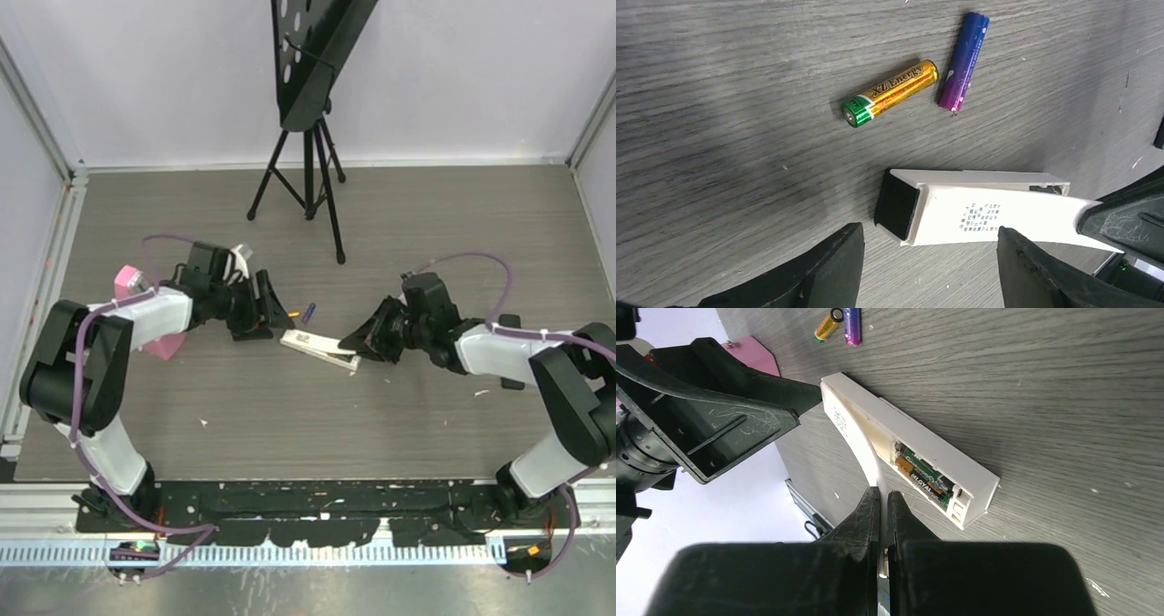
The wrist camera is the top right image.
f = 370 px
left or right of the gripper, the gold battery @ x=891, y=92?
A) right B) left
B) left
If the end effector travels 9 centimetres straight along where it's pointed, does it stop short of the purple battery @ x=964, y=60?
A) Yes B) No
B) No
Verify: TCP axis passes within 2 centimetres of the purple battery @ x=964, y=60.
A) No B) Yes
A) No
Along the gripper's pointing direction, how far is the fingertip plane from the gold battery @ x=891, y=92?
A) 3.6 centimetres B) 6.2 centimetres C) 2.1 centimetres
A) 3.6 centimetres
